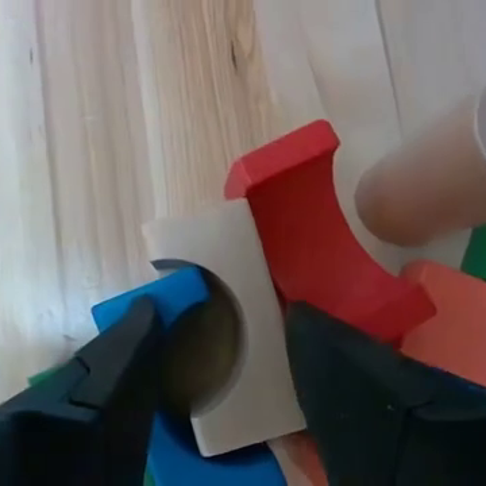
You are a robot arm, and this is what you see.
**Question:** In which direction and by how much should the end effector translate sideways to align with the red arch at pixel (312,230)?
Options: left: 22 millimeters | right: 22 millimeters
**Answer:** right: 22 millimeters

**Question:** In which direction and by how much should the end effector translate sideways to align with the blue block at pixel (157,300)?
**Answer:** left: 15 millimeters

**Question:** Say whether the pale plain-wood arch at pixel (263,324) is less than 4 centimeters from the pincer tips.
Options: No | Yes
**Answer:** Yes

